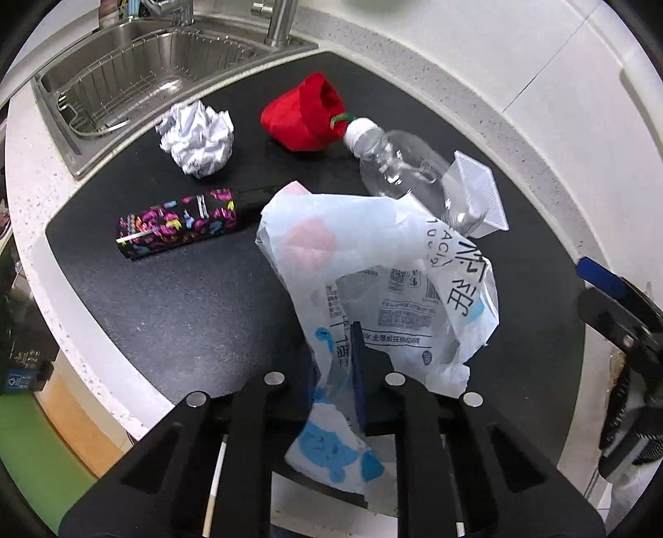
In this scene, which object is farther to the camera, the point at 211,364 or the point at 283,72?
the point at 283,72

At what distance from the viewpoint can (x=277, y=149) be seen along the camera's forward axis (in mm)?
193

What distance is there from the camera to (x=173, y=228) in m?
0.125

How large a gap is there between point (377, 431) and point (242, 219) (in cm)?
13.8

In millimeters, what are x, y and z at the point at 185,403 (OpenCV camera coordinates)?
(-45, 42, 61)

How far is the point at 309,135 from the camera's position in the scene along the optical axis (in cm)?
16.7

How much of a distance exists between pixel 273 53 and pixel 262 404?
1.314ft

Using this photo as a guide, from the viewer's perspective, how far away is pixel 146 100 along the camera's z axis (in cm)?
17.7

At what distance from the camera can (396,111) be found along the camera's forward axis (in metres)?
0.274

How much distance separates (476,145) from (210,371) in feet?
1.406

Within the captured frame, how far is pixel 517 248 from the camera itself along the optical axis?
0.825ft

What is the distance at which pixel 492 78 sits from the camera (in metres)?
0.248

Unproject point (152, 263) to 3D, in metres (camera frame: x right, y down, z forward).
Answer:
(-0.113, -0.003, 0.133)

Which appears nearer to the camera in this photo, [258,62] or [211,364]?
[211,364]

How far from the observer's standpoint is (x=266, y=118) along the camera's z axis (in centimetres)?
16.8

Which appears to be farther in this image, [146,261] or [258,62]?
[258,62]

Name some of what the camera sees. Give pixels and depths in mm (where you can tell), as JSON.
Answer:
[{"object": "dark patterned box", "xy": [178, 224], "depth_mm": 126}, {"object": "white printed plastic bag", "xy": [373, 265]}, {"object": "red cloth pouch", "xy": [305, 112], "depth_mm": 157}, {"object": "crumpled paper ball", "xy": [197, 139], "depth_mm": 130}]

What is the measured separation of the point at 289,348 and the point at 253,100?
235 millimetres
